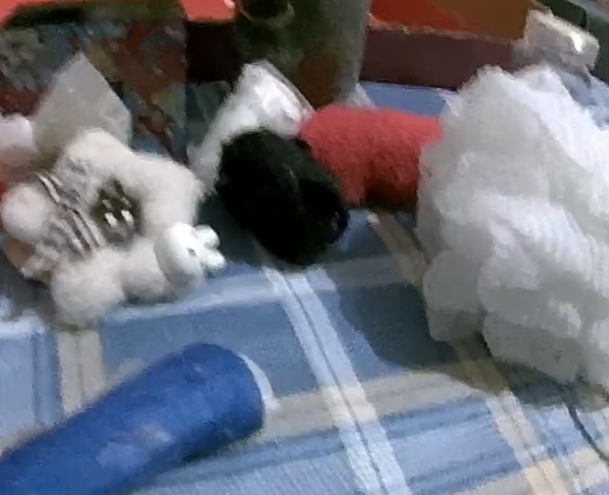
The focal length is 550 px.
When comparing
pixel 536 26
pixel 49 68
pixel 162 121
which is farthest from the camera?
pixel 536 26

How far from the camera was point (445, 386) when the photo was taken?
15.0cm

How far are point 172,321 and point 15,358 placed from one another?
45 millimetres

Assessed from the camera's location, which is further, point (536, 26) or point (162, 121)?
point (536, 26)

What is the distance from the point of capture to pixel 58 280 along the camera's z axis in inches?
5.34

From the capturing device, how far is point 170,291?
0.15m

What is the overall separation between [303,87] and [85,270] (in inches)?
4.99

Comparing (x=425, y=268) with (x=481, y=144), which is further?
(x=425, y=268)

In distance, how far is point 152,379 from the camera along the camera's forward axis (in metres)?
0.12

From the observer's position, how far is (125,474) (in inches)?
3.95

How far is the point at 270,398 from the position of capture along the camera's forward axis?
13.5cm

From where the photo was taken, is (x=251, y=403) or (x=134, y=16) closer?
(x=251, y=403)

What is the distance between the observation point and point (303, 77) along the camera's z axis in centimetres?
22.0

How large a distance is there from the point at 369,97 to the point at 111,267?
205 mm

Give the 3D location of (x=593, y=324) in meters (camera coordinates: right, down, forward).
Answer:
(0.083, 0.017, 0.138)

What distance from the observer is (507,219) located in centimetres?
13.6

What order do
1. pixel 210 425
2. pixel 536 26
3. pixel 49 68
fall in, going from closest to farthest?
pixel 210 425 < pixel 49 68 < pixel 536 26

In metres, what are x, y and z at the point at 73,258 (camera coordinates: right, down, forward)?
(-0.062, 0.002, 0.137)

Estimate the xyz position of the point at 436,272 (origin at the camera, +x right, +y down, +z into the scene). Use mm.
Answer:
(38, 6, 153)

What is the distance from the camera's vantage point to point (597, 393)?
0.524 ft

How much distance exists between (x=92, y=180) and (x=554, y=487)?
0.16m

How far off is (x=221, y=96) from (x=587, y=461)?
0.743 feet
